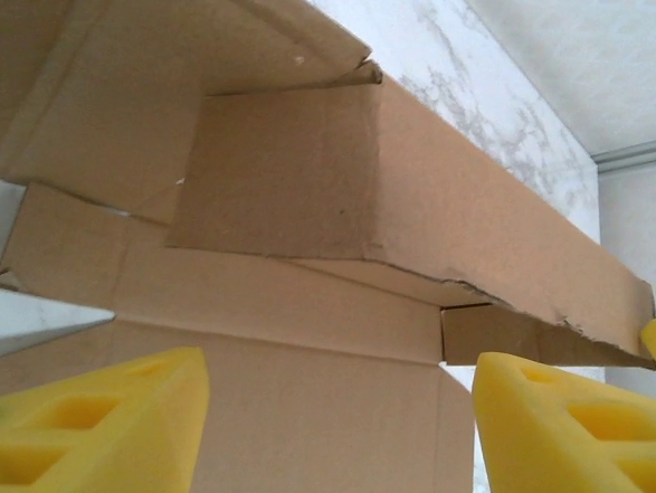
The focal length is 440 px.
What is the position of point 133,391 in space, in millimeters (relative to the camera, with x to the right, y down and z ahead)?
(-32, 24, 72)

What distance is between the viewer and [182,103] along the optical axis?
0.12 metres

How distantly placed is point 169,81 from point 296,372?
0.667 feet

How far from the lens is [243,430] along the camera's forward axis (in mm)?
243

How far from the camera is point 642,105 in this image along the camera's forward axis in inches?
26.01

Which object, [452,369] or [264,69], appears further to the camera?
[452,369]

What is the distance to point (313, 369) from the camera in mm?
283

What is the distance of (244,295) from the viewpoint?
0.833ft

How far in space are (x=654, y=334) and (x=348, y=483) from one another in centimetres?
20.6

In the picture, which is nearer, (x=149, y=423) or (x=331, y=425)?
(x=149, y=423)

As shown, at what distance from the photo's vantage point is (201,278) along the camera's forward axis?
0.777 feet

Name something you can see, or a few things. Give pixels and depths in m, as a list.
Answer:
- low wall (407, 171): 0.106 m

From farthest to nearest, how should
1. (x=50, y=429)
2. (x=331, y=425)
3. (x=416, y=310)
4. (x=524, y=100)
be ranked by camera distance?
(x=524, y=100)
(x=416, y=310)
(x=331, y=425)
(x=50, y=429)

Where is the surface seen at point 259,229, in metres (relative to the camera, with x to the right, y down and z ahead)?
(-0.016, -0.004, 0.105)

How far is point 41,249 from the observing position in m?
0.19

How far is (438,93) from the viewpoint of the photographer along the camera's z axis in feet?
1.40

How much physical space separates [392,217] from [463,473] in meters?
0.36

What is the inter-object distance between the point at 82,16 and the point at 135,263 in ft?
0.47
